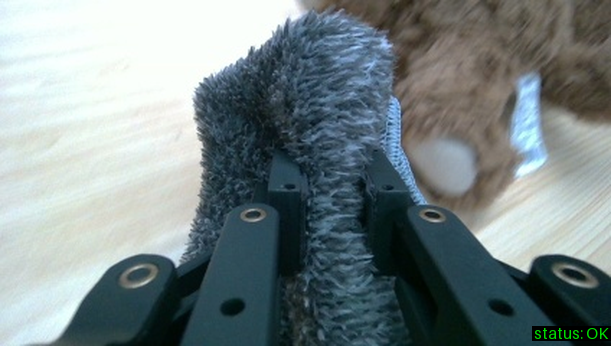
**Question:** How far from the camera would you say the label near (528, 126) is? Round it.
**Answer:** 9 in.

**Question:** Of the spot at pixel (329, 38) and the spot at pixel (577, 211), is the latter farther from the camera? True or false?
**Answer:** True.

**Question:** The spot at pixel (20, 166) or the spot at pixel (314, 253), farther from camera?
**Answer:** The spot at pixel (20, 166).

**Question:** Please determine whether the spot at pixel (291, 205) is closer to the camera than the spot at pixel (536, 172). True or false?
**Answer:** True.

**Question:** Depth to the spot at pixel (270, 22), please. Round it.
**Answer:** 13 in.

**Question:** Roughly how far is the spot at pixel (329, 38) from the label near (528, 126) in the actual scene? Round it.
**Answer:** 8 in.

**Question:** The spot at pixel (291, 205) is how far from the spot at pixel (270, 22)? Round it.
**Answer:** 11 in.

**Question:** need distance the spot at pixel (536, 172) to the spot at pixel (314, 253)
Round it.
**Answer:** 9 in.

